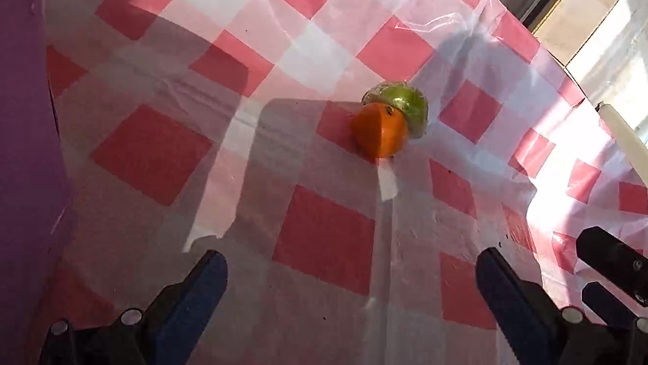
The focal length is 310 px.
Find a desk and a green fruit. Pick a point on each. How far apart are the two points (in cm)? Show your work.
Desk: at (333, 237), depth ≈ 17.1 cm
Green fruit: at (400, 104), depth ≈ 23.9 cm
Offset in the image plane ≈ 10.4 cm
Depth offset = 23.9 − 17.1 = 6.8 cm
Total distance = √(offset in the image plane² + depth offset²) = √(10.4² + 6.8²) = 12.4 cm
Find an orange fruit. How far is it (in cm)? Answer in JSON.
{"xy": [379, 132], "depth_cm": 22.3}
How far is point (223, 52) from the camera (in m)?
0.225
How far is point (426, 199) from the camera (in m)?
0.247
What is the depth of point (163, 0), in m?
0.191
